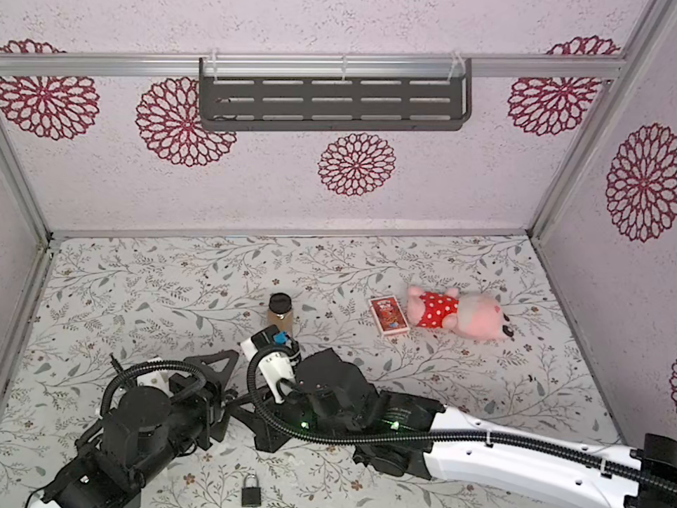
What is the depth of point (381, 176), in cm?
117.4
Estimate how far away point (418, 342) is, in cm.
105.0
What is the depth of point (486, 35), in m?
0.924
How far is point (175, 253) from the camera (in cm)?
120.0
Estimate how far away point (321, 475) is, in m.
0.878
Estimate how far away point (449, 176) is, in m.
1.168
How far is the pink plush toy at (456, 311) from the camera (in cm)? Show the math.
Physical span ≈ 18.7 cm
Edge pixels: (407, 302), (504, 320)
Apparent span = sqrt((504 - 407)^2 + (320 - 302)^2) = 99 px
Focal length ≈ 520 px
Depth = focal length * physical span / apparent span = 520 * 18.7 / 99 = 98.2 cm
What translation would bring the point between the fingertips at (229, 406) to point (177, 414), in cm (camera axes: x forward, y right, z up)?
-7.8, -5.9, 0.9
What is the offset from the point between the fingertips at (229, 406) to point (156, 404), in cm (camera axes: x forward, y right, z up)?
-15.6, -6.8, 3.9
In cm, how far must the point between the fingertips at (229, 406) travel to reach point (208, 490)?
21.8
